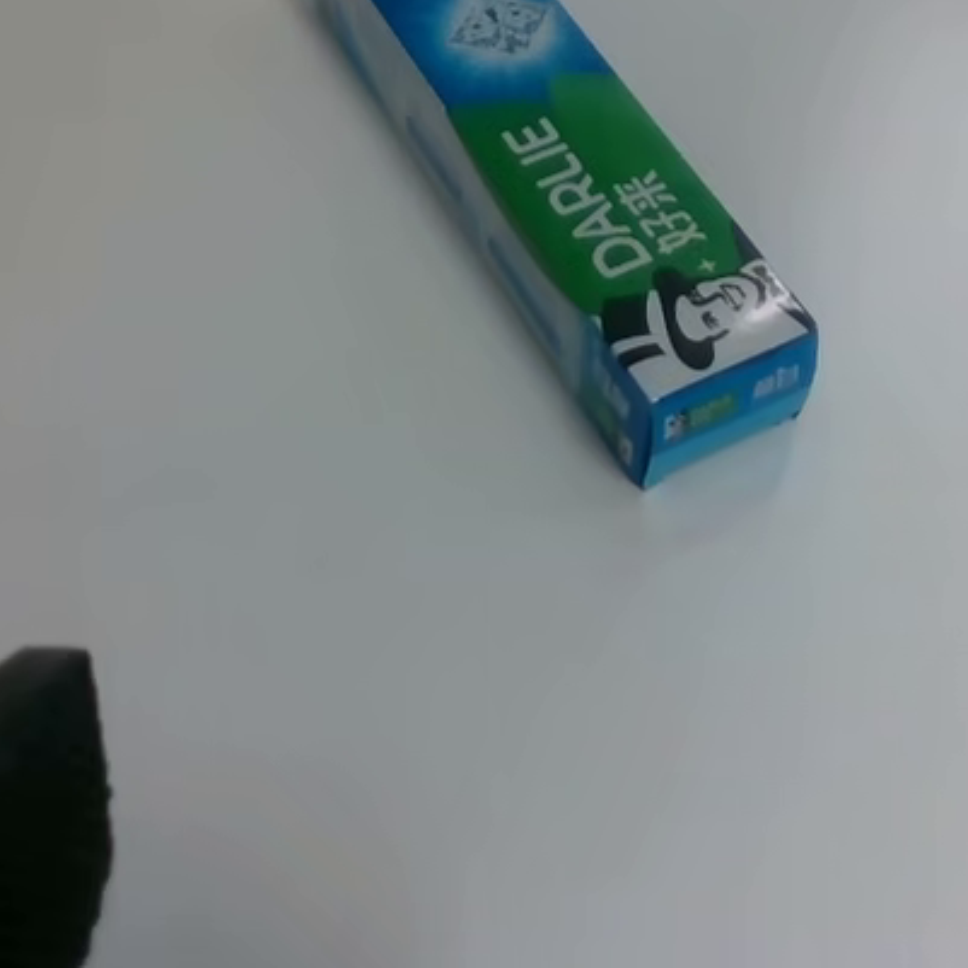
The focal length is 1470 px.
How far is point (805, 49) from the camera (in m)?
0.54
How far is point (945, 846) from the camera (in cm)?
36.6
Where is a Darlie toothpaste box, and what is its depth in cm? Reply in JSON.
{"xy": [669, 327], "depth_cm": 40.5}
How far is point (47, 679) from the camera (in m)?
0.11
